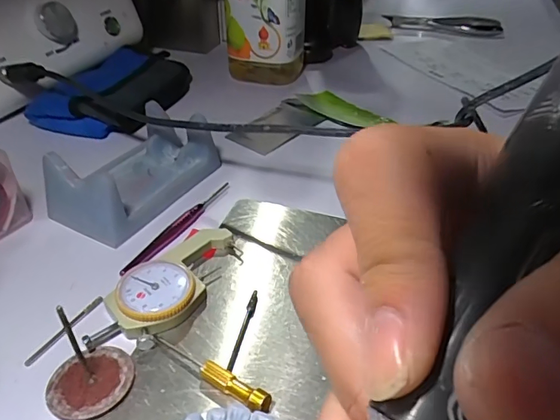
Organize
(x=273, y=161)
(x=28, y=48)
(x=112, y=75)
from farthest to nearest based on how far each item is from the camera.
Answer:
(x=112, y=75)
(x=28, y=48)
(x=273, y=161)

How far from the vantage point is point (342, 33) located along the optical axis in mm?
571

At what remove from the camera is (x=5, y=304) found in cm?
23.0

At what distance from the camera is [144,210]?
280mm

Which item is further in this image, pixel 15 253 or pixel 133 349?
pixel 15 253

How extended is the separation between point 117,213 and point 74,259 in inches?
1.40

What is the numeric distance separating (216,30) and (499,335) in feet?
1.830

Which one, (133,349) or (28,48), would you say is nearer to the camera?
(133,349)

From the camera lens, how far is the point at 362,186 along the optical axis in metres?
0.092

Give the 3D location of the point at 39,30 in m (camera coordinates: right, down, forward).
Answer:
(-0.211, -0.157, 0.396)

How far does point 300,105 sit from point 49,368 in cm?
29.3

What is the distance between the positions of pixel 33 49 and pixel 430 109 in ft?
1.231

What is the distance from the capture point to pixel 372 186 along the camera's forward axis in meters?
0.090

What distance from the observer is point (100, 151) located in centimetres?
39.0

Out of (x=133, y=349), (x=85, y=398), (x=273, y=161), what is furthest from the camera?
(x=273, y=161)

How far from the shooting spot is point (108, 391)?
189 millimetres

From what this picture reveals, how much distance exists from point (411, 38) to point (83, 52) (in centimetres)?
43.2

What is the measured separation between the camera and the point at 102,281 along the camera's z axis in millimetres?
243

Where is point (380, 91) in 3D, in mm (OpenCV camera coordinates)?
(103, -121, 461)

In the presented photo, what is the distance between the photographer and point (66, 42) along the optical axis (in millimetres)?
417

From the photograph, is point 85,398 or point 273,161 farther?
point 273,161

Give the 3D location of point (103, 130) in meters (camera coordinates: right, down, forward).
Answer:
(-0.143, -0.064, 0.367)

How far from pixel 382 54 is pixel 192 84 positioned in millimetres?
244
